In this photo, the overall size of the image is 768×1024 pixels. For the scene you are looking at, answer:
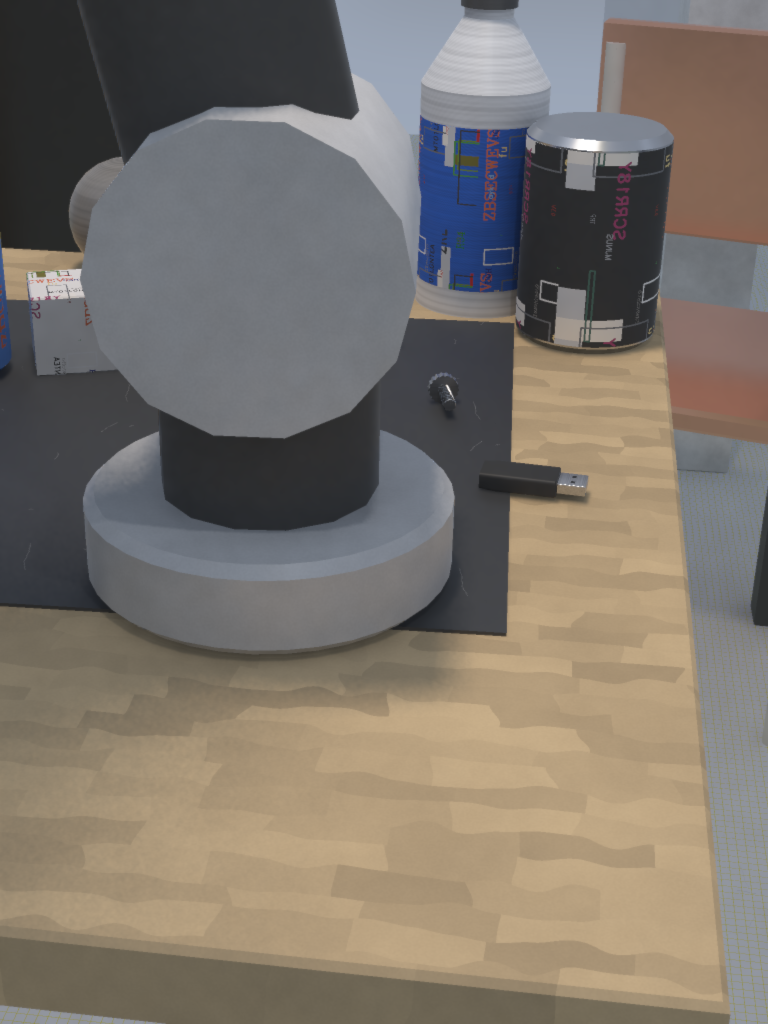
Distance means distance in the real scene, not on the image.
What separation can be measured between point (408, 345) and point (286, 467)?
0.29 metres

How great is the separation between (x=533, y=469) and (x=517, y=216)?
0.23m

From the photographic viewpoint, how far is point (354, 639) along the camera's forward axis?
53.4cm

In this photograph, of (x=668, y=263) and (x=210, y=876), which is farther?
(x=668, y=263)

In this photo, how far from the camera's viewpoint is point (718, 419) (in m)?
1.89

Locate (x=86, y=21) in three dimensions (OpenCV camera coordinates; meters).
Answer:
(-0.093, -0.154, 0.487)

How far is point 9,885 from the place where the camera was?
0.42m

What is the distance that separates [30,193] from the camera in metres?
2.08

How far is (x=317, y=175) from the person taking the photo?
1.525ft

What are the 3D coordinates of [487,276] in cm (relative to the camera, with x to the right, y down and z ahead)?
(5.6, -12.7, 83.8)

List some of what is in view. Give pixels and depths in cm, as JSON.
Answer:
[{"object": "can", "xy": [592, 230], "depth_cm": 76.9}, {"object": "bottle", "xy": [476, 162], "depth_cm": 81.0}]

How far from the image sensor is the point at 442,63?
80.9 cm

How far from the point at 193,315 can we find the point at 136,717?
13.0 cm

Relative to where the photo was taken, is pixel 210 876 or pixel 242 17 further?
pixel 242 17

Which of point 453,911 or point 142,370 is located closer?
point 453,911

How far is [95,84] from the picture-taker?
2.00 metres

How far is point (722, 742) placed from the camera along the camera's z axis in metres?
2.07

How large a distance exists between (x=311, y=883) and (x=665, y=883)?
0.10 metres
